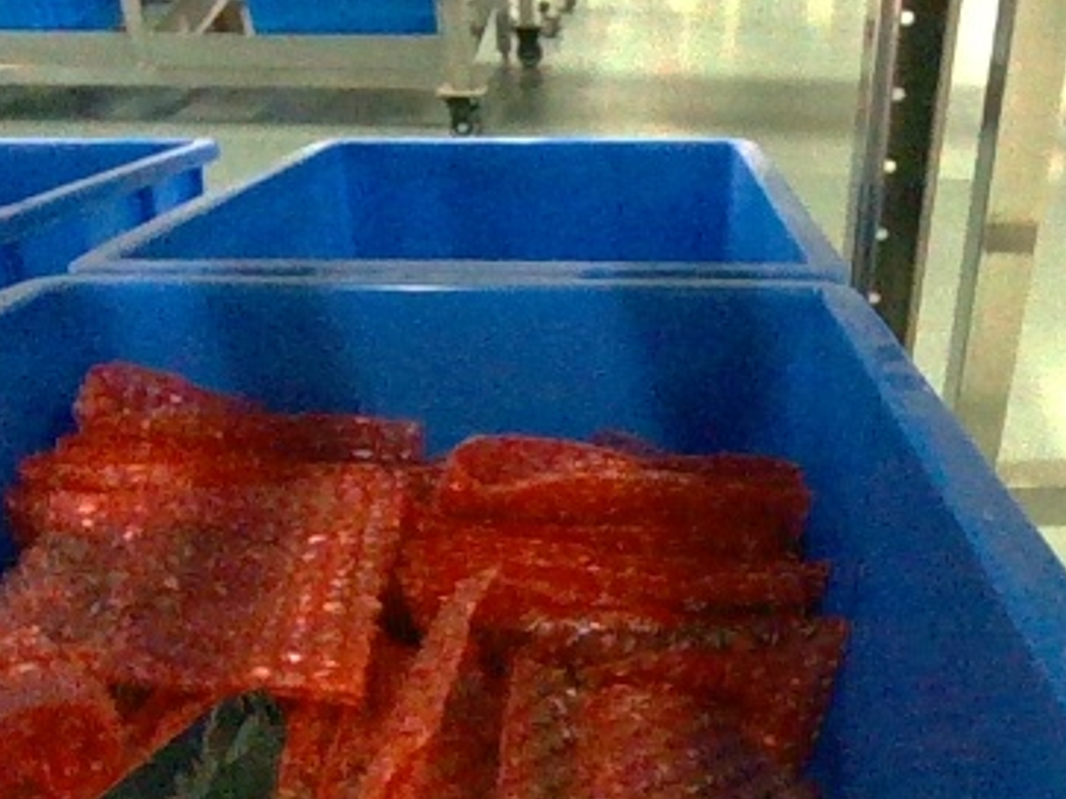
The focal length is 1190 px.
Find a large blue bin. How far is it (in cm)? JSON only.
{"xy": [377, 212], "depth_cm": 95.9}
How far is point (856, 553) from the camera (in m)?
0.377
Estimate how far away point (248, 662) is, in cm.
34.7
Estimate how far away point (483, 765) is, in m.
0.334
